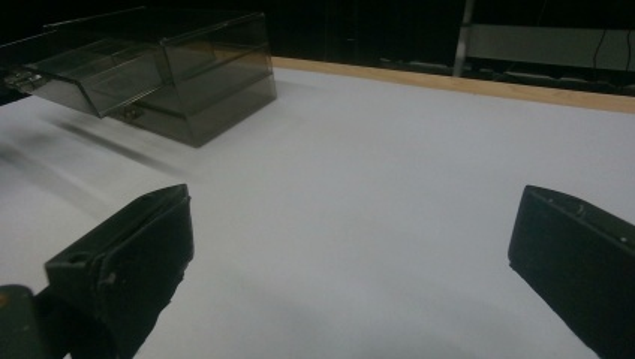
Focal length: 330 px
For the spot at (391,259) versus the box at (217,74), the deeper object is the box at (217,74).
In the depth comparison of the spot at (237,232) and the spot at (149,319), the closer one is the spot at (149,319).
The distance from the camera to the spot at (508,93) comes out to 416 mm.
In this image, the depth of the spot at (137,168) is roughly 313 mm.
The spot at (331,253) lies at roughly 214 mm from the camera.
The distance from the camera to the spot at (59,26) comes out to 383 mm.
